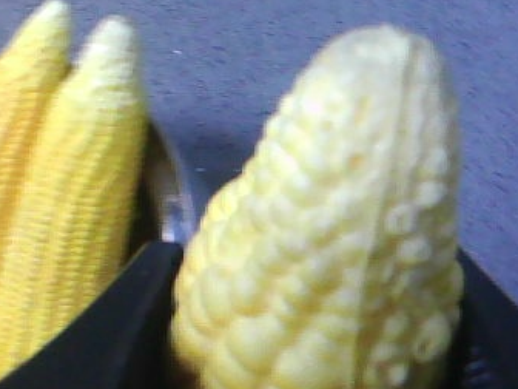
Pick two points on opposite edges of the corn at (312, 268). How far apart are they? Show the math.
Actual size ≈ 3.6 cm
Opposite edges: (186, 254), (462, 286)
Size in pixels = √((462 - 186)² + (286 - 254)²) = 278 px
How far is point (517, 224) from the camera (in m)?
0.431
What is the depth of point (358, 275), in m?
0.086
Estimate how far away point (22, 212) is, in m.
0.318
